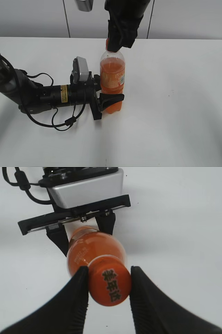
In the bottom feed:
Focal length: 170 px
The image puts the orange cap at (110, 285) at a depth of 10.8 centimeters.
